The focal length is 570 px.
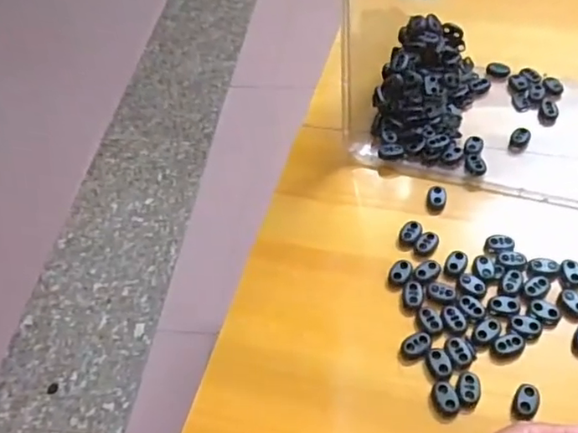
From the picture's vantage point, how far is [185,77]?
1.428m

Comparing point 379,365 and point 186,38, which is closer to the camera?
point 379,365

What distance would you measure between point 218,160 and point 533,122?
2.694ft

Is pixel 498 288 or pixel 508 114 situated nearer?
pixel 498 288

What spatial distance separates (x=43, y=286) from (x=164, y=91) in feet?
1.828

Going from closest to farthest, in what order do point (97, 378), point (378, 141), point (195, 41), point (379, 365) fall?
point (379, 365), point (378, 141), point (97, 378), point (195, 41)

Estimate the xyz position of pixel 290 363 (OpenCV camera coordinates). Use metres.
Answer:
(0.001, 0.099, 0.385)

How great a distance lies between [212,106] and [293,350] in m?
1.033

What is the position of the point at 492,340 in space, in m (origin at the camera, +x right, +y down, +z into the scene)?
(0.136, 0.083, 0.368)

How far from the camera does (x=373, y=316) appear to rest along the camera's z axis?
15.61 inches

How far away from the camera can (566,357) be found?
35.7 cm

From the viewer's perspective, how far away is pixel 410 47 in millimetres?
496

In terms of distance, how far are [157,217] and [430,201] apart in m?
0.785

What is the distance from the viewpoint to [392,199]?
45.3 centimetres

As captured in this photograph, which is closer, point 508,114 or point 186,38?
point 508,114

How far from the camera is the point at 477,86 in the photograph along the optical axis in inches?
20.06

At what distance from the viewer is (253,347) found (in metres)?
0.391

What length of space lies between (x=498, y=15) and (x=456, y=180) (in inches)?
10.06

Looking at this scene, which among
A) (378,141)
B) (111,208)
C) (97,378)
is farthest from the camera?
(111,208)

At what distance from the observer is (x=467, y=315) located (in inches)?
15.01

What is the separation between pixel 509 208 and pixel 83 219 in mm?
935

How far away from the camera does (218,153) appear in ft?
4.037

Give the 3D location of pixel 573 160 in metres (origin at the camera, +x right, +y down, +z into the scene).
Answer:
(0.234, -0.046, 0.451)
